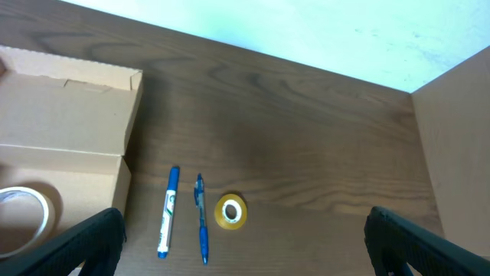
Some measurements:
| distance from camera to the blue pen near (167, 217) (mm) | 394 |
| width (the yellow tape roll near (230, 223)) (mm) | 55 |
